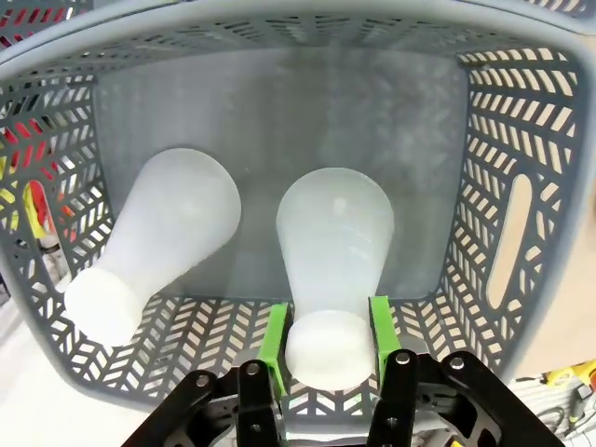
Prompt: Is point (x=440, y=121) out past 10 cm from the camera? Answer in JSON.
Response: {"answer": true}

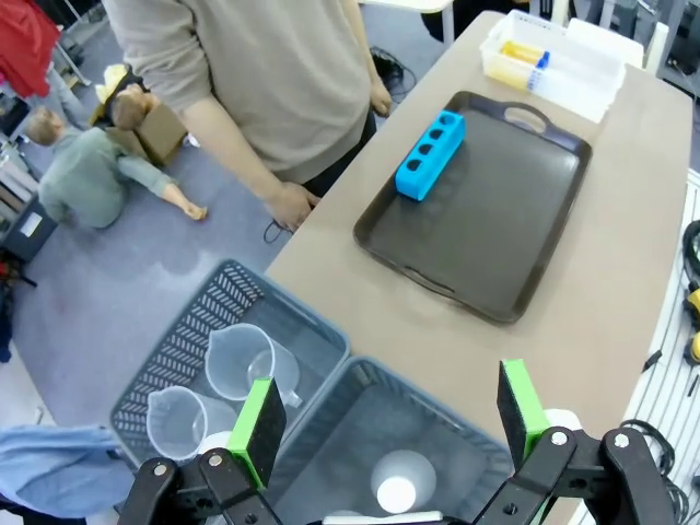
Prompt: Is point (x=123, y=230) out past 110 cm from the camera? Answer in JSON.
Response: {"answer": true}

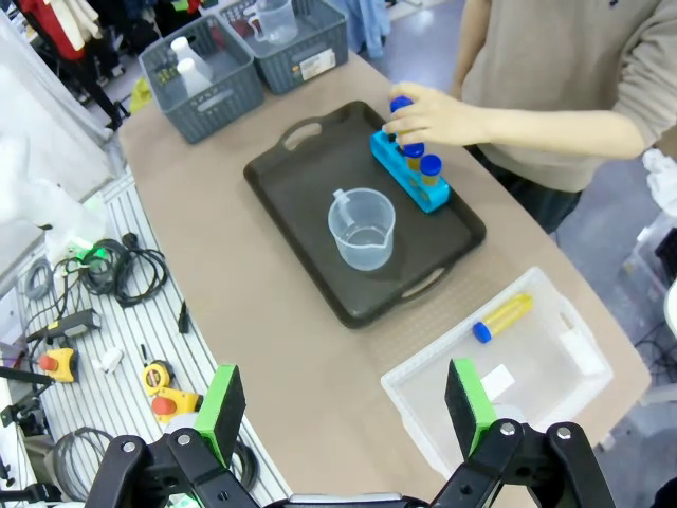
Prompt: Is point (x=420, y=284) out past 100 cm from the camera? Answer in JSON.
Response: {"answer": false}

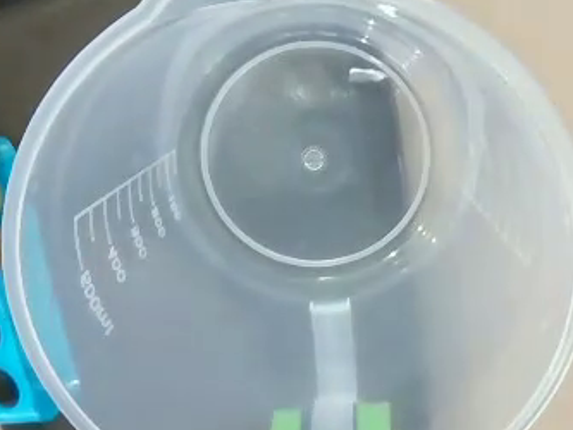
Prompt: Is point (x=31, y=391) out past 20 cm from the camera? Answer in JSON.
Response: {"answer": true}

